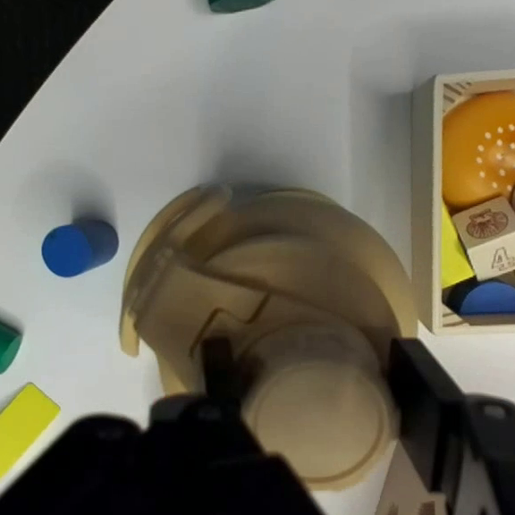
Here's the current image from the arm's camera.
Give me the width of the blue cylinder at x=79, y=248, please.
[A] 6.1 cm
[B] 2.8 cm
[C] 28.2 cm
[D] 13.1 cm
B
